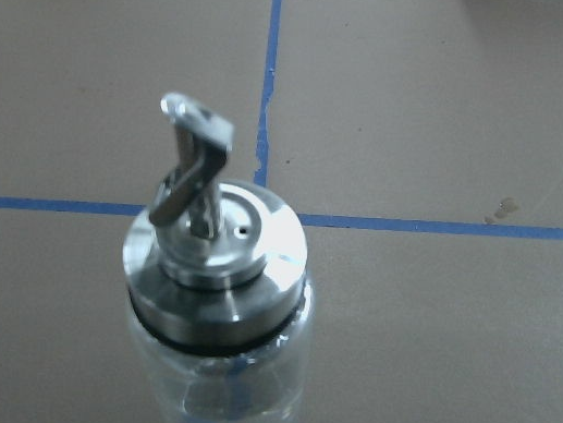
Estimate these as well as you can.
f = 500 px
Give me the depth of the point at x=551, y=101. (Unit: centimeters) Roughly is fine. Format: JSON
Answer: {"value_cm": 47}
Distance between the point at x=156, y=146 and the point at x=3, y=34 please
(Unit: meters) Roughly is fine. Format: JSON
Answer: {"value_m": 0.23}
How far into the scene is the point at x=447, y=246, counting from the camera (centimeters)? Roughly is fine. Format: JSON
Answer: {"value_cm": 35}
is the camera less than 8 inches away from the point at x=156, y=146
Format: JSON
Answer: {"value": false}
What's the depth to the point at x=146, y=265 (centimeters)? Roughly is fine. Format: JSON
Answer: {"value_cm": 13}
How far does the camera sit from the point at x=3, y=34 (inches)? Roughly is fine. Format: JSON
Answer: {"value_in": 19}
